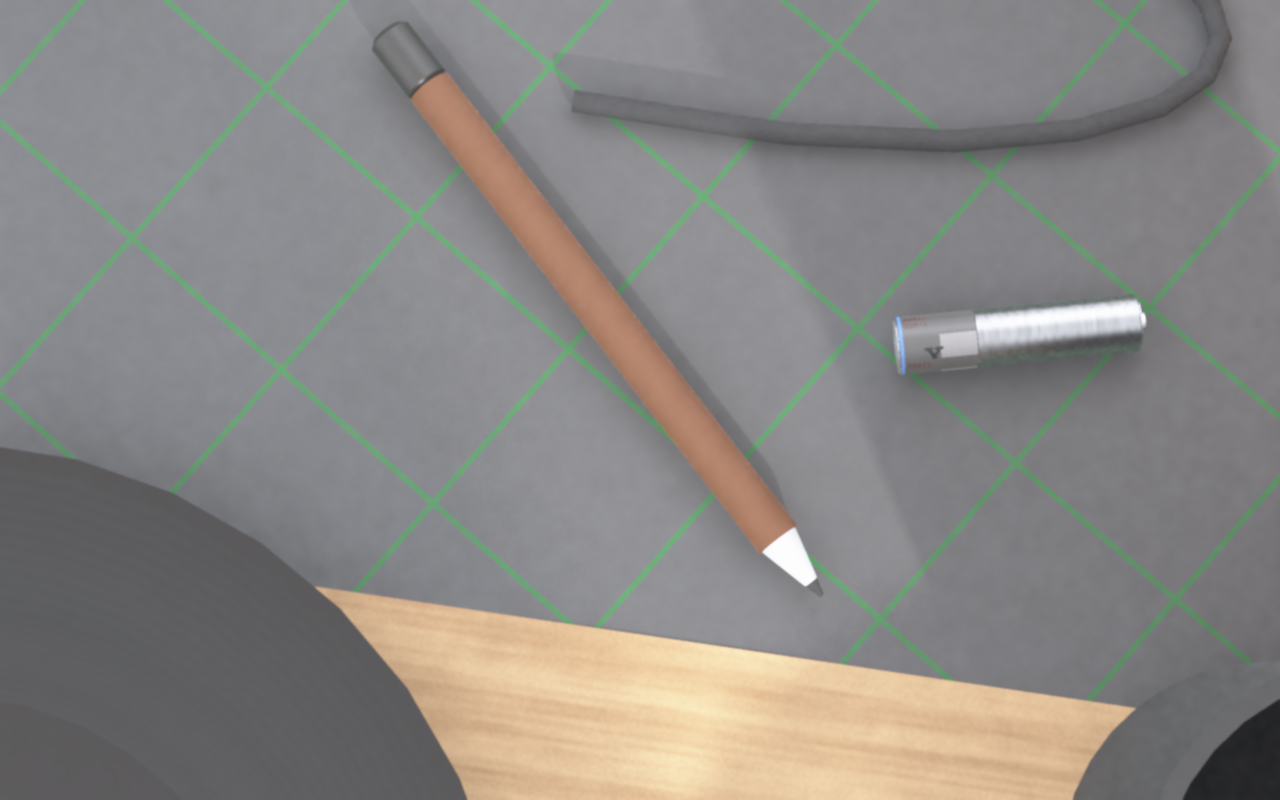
[INFO] Euclidean distance the pen seen at (594, 300) to point (1255, 730): 0.141 metres
[INFO] depth at the pen seen at (594, 300): 0.496 metres
[INFO] point (1084, 355) depth estimate: 0.494 metres
[INFO] point (1255, 730) depth from viewpoint: 0.487 metres
[INFO] point (863, 533) depth (from camera): 0.498 metres
[INFO] point (258, 752) z-depth: 0.488 metres
